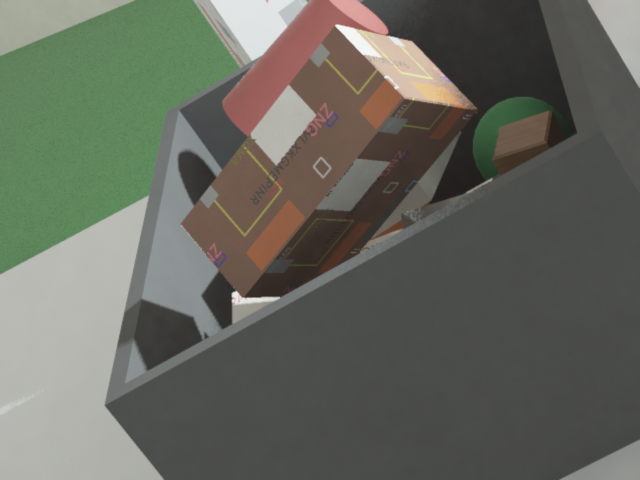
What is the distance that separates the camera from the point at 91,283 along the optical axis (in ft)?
5.406

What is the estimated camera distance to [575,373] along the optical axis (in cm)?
96.4

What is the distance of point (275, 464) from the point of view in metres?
0.991

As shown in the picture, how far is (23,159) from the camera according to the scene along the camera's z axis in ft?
14.552

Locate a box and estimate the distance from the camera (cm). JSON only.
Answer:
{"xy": [327, 163], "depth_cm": 98.3}

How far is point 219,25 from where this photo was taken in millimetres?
1408

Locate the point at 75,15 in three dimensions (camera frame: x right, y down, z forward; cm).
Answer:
(-69.9, -64.2, 522.7)

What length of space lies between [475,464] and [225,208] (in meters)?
0.197

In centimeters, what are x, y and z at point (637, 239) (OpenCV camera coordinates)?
(16.1, 0.0, 92.7)

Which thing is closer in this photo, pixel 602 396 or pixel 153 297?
pixel 602 396

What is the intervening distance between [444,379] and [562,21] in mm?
224

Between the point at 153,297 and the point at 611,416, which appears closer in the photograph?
the point at 611,416

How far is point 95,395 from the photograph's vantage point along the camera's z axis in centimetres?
144.1

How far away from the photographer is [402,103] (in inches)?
37.85

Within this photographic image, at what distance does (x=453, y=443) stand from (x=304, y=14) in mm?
350

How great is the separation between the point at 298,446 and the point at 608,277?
0.190 metres

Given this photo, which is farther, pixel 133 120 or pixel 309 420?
pixel 133 120

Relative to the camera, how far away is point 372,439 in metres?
0.983
